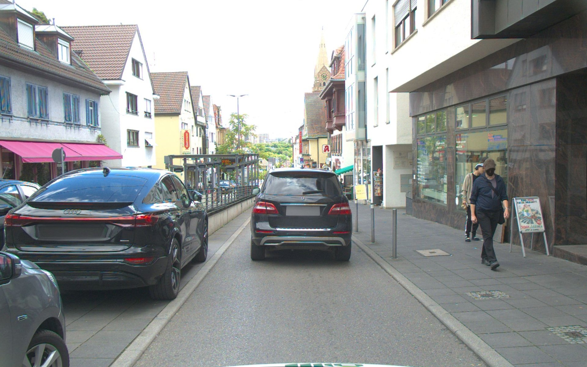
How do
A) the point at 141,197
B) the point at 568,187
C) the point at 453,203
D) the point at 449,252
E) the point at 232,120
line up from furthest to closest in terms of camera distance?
the point at 232,120 → the point at 453,203 → the point at 449,252 → the point at 568,187 → the point at 141,197

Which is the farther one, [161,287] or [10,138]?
[10,138]

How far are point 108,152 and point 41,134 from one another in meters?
6.65

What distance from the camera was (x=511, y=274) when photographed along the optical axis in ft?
24.6

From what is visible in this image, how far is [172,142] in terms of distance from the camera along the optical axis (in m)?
55.5

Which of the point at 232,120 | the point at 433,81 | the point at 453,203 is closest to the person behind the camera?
the point at 453,203

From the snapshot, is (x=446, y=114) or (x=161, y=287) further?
(x=446, y=114)

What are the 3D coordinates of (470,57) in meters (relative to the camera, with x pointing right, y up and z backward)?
(4.02, 2.72, -11.50)

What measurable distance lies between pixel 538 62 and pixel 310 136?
65.9 meters

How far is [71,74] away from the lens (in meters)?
27.6

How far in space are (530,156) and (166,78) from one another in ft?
181

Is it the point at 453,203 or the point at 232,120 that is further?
the point at 232,120

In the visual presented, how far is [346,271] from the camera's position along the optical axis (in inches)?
331

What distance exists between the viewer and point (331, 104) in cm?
4644

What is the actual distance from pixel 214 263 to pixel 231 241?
10.7 feet

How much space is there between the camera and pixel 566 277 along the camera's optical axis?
280 inches

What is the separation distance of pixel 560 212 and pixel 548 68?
8.01 ft

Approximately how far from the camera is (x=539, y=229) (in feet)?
29.4

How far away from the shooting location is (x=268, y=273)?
814 cm

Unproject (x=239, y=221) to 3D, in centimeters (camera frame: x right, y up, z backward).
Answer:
(-212, -142, -1782)

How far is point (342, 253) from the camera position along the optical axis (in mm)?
9167

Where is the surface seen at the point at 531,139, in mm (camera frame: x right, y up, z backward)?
(4537, 768, -9601)

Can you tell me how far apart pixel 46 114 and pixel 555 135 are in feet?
78.5
